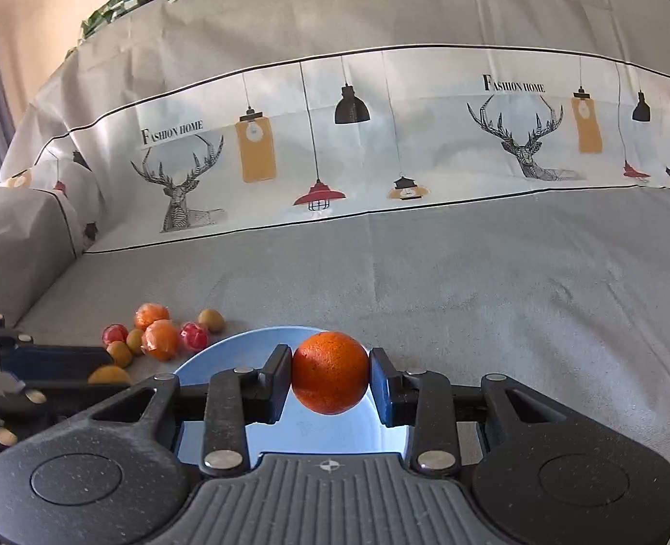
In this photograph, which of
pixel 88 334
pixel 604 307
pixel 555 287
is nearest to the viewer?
pixel 604 307

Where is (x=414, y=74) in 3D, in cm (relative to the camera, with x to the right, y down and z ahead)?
(13.2, -32.7, 52.5)

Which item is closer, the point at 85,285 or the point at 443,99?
the point at 85,285

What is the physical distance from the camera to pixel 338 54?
519 millimetres

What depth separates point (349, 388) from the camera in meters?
0.128

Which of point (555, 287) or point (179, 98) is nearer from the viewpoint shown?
point (555, 287)

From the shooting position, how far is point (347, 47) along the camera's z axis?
1.686ft

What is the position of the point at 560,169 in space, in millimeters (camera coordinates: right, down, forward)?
(395, -179, 525)

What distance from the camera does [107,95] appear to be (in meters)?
0.537

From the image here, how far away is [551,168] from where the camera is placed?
1.752ft

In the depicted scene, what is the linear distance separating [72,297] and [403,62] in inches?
25.39

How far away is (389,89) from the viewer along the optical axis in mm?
537

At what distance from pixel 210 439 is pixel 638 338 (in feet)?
1.190

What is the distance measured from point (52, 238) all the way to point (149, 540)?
61.2cm

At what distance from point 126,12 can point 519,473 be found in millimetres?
864

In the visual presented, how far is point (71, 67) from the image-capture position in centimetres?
51.3

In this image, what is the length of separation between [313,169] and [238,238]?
17.8cm

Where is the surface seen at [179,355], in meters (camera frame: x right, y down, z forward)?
(-0.156, 0.083, 0.334)

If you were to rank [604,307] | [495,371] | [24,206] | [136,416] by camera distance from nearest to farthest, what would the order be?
[136,416]
[495,371]
[604,307]
[24,206]

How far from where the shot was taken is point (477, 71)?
0.513 m

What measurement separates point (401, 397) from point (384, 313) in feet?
0.819

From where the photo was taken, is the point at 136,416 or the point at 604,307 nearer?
the point at 136,416

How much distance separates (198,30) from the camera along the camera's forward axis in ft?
1.652
